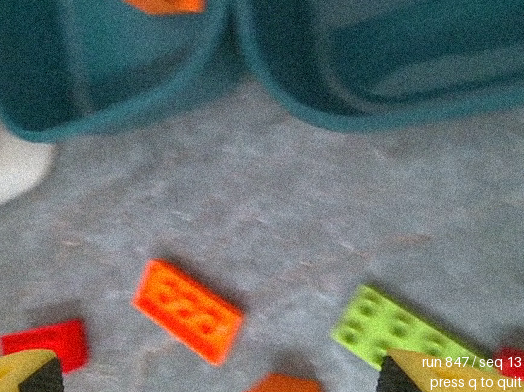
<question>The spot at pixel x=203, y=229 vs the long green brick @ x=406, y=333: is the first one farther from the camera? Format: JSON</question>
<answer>{"answer": true}</answer>
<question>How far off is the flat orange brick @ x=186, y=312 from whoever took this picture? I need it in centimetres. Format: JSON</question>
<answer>{"answer_cm": 27.1}</answer>
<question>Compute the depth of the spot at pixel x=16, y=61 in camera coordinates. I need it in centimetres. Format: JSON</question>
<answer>{"answer_cm": 27.5}</answer>
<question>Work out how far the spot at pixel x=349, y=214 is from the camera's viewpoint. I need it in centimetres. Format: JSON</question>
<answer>{"answer_cm": 24.0}</answer>
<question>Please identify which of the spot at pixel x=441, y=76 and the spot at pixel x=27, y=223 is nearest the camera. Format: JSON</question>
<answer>{"answer": "spot at pixel x=441, y=76"}</answer>
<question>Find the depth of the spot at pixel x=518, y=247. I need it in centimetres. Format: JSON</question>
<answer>{"answer_cm": 21.1}</answer>
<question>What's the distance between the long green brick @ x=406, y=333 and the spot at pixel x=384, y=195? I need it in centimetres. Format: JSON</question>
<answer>{"answer_cm": 6.5}</answer>
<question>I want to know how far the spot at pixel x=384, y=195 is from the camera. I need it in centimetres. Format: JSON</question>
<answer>{"answer_cm": 23.3}</answer>
